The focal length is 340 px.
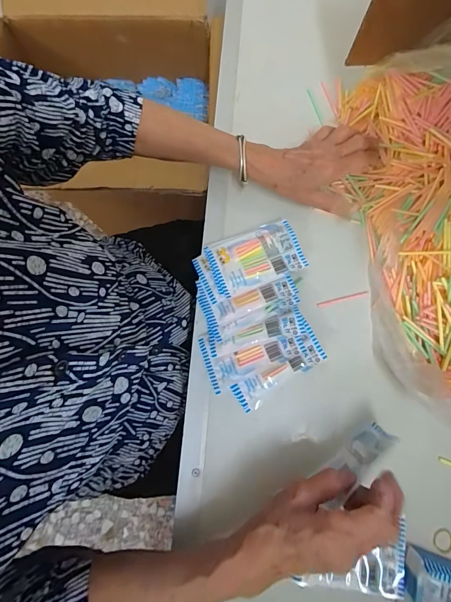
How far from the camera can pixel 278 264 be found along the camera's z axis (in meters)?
0.40

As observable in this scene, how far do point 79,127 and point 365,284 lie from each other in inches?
13.81

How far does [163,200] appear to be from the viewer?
76.1 cm

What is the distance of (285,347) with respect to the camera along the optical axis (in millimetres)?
375

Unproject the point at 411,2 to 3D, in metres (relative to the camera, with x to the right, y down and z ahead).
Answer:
(0.210, -0.336, 0.328)

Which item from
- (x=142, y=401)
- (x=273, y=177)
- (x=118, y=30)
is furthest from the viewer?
(x=118, y=30)

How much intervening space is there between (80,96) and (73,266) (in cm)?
16.7

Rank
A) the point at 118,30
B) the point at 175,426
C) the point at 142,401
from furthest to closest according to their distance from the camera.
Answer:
1. the point at 118,30
2. the point at 175,426
3. the point at 142,401

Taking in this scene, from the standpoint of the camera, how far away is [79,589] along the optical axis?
0.34 meters

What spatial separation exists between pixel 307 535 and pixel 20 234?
31.7cm

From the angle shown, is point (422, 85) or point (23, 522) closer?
point (23, 522)

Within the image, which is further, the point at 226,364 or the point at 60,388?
the point at 226,364

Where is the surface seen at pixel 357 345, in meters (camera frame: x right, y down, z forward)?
(0.168, 0.051, 0.431)

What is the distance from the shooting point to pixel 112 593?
331 mm

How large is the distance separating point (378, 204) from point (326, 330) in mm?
172

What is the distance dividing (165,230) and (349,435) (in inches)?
16.16

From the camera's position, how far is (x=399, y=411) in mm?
383

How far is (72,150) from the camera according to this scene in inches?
13.14

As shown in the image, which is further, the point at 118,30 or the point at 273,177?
the point at 118,30

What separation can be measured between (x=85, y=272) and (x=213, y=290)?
0.14m

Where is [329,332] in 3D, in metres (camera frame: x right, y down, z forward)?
(0.127, 0.033, 0.411)

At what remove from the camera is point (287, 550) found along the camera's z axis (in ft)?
0.96

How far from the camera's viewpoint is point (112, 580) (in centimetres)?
34.0
